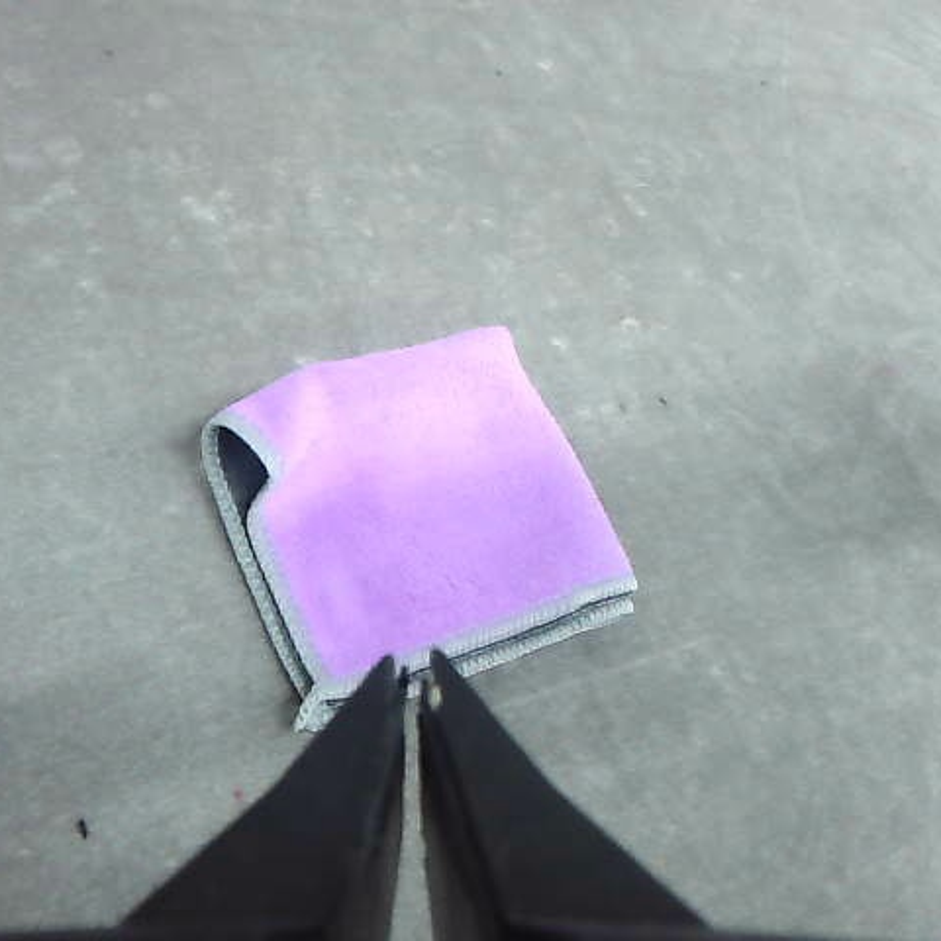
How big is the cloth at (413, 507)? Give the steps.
Actual span ≈ 12.3 cm
Edge pixels: (360, 357), (472, 671)
Span in pixels = √((472 − 360)² + (671 − 357)²) = 333 px
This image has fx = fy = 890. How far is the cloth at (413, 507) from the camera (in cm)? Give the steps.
Depth = focal length × actual span ÷ span in pixels = 890 × 12.3 ÷ 333 = 32.9 cm
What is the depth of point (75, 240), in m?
0.367
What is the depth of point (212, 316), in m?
0.367
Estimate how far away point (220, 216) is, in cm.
40.0
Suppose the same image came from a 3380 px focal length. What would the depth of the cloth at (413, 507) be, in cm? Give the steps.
Depth = focal length × actual span ÷ span in pixels = 3380 × 12.3 ÷ 333 = 124.8 cm
